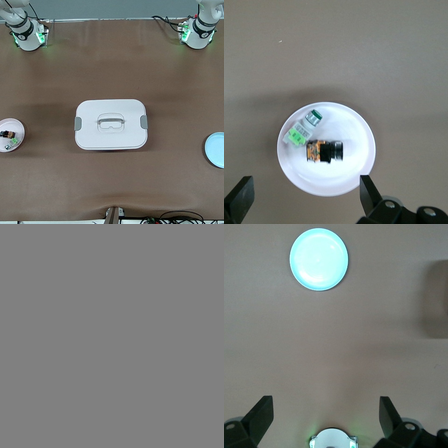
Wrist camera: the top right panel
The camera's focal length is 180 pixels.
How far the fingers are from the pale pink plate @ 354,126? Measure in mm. Close to 198 millimeters.
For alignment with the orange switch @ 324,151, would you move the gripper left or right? Right, no doubt.
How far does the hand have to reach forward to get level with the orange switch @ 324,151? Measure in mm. The orange switch @ 324,151: 161 millimeters.
